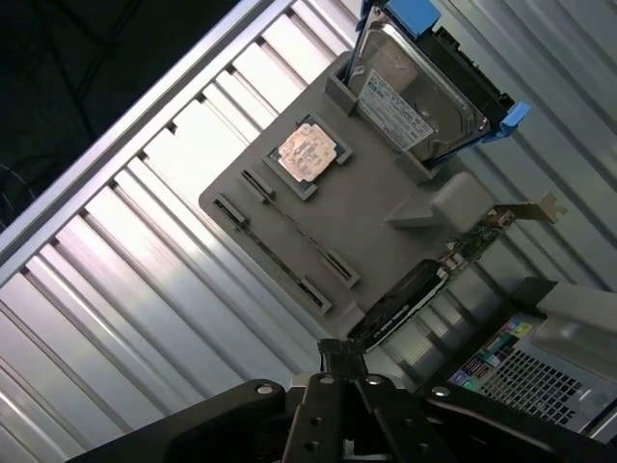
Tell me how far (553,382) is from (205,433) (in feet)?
0.90

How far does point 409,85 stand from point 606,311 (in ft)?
0.67

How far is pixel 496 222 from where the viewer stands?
0.29 metres

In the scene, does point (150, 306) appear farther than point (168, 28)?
No

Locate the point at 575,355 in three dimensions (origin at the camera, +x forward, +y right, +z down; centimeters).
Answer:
(26.8, 19.1, 8.5)

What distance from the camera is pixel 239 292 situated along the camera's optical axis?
1.213 feet

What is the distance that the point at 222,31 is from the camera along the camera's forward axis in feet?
1.19

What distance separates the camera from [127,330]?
0.37 meters

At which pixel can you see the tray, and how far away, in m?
[386,192], 0.362 m

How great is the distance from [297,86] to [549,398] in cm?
33.0

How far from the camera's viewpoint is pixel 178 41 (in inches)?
45.38

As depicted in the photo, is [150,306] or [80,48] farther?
[80,48]

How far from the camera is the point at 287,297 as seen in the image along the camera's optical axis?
371mm

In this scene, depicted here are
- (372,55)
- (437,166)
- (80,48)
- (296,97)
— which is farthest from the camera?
(80,48)

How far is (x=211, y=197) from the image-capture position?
0.34 metres

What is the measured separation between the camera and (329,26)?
1.207ft

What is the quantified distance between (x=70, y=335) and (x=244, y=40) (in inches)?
13.14

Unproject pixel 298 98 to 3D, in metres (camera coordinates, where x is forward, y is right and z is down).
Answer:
(0.360, -0.009, -0.131)
